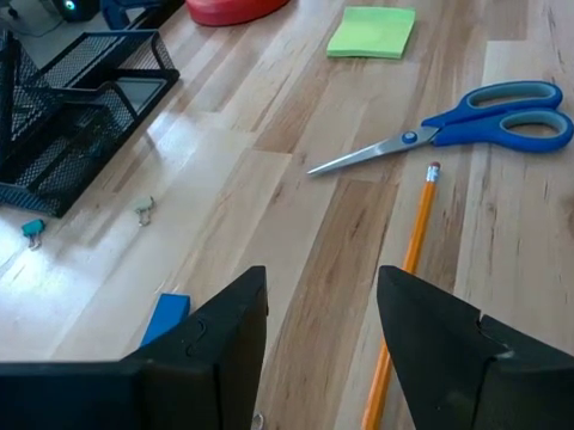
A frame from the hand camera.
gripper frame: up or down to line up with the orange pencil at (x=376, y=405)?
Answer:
down
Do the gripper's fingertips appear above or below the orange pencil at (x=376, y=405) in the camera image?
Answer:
above
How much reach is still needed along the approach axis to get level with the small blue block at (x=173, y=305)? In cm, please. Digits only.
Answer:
11.2
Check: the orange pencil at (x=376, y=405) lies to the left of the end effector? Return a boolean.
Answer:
false
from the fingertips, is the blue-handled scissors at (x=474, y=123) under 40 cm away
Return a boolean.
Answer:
true
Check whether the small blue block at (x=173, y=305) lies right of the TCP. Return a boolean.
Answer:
false
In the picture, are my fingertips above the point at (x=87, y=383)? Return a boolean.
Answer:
true
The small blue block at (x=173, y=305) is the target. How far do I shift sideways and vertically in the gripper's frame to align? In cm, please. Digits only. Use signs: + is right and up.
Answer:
[-8.6, -7.8]
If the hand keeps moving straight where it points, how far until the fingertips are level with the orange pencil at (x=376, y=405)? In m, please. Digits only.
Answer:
0.047
